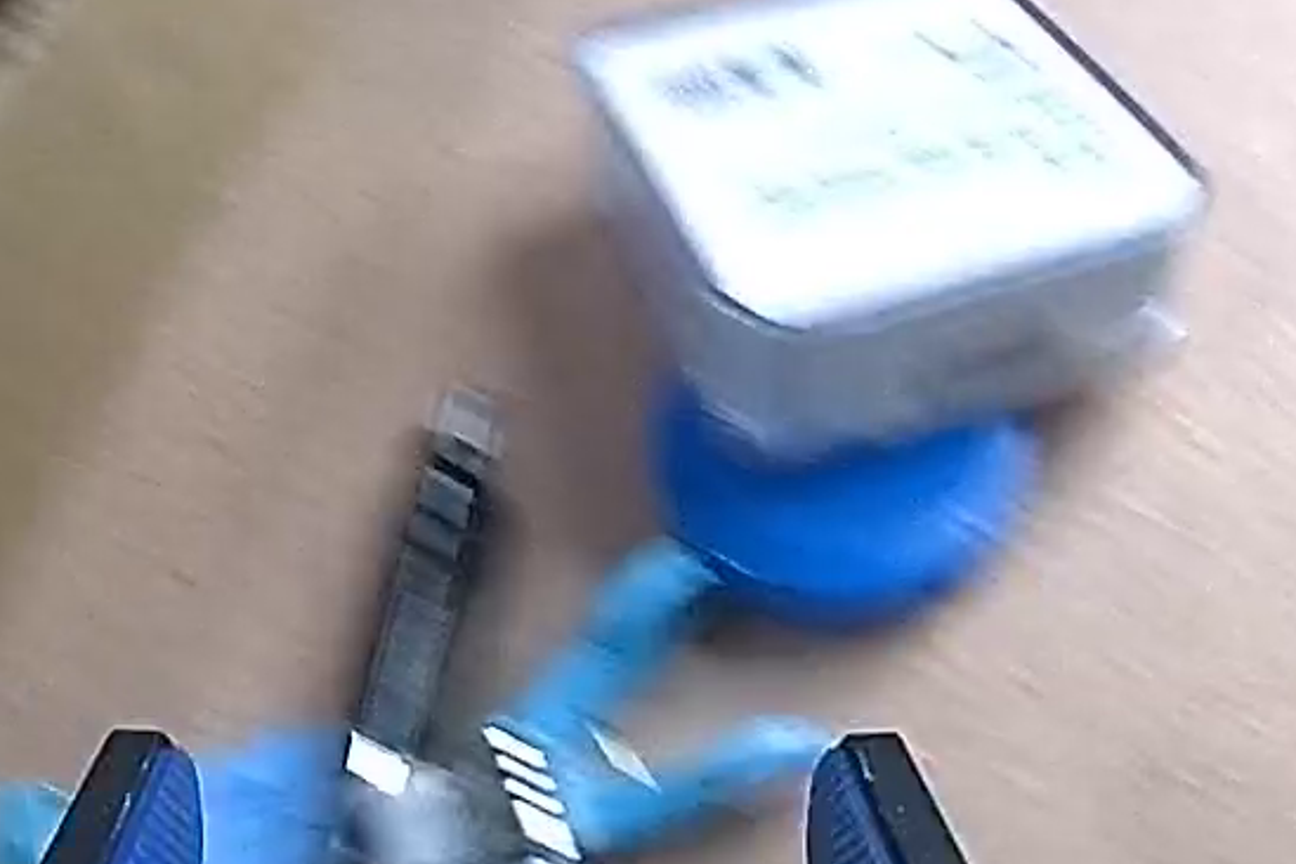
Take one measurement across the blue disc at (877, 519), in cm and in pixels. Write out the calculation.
Physical span ≈ 4.5 cm
Opposite edges: (662, 497), (1009, 534)
Span in pixels = √((1009 - 662)² + (534 - 497)²) = 349 px
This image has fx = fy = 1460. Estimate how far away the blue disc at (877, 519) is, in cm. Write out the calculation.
Depth = focal length · physical span / span in pixels = 1460 · 4.5 / 349 = 18.8 cm
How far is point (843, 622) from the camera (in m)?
0.18
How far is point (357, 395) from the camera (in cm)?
21.9
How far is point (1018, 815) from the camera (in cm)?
16.9
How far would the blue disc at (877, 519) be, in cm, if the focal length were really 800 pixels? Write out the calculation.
Depth = focal length · physical span / span in pixels = 800 · 4.5 / 349 = 10.3 cm
